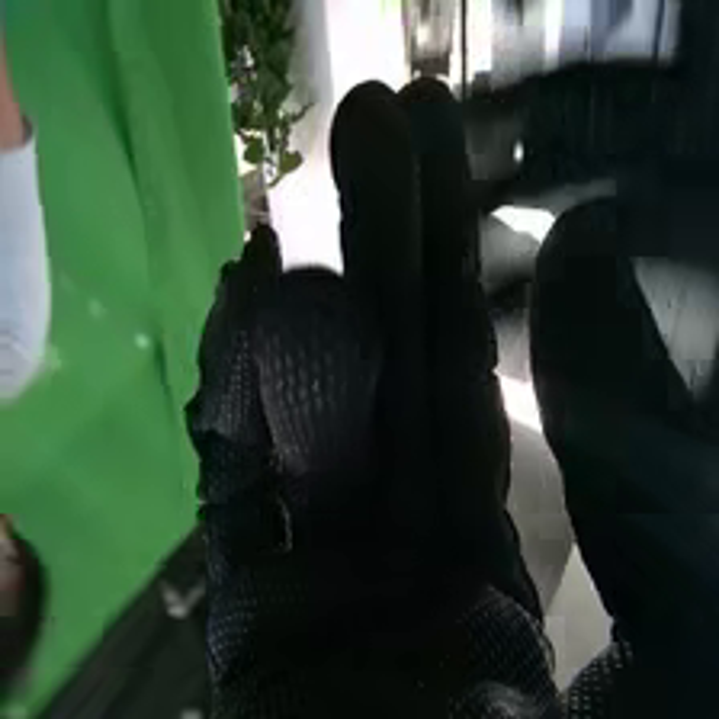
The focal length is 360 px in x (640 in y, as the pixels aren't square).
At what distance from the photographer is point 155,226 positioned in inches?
45.09

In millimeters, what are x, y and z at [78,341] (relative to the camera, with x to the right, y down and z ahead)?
(-829, -25, 1048)

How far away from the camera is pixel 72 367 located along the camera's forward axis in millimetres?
1046

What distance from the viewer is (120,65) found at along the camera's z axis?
101.9cm

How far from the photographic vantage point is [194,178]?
1.203 meters

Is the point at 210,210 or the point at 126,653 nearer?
the point at 210,210

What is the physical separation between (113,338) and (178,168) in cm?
36.0

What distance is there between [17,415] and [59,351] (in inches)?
5.11

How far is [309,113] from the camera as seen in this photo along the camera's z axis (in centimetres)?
238.3

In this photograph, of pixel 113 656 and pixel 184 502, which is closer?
pixel 184 502

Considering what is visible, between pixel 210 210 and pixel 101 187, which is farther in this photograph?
pixel 210 210

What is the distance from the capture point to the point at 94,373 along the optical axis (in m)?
1.092

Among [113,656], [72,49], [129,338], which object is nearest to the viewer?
[72,49]

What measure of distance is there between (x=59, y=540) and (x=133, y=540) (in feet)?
0.696

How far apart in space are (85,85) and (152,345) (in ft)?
1.515

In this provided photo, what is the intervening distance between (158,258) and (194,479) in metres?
0.500

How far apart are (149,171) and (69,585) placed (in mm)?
774

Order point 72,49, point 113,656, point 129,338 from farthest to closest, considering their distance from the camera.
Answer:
point 113,656, point 129,338, point 72,49

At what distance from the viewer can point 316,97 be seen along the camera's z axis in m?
2.349

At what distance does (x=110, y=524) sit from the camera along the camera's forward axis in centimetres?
120.0

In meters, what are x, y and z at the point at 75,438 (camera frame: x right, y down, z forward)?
(-0.864, 0.137, 1.080)

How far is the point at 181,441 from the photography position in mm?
1332

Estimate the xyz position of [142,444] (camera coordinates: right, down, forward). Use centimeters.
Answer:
(-75.6, 16.9, 123.8)
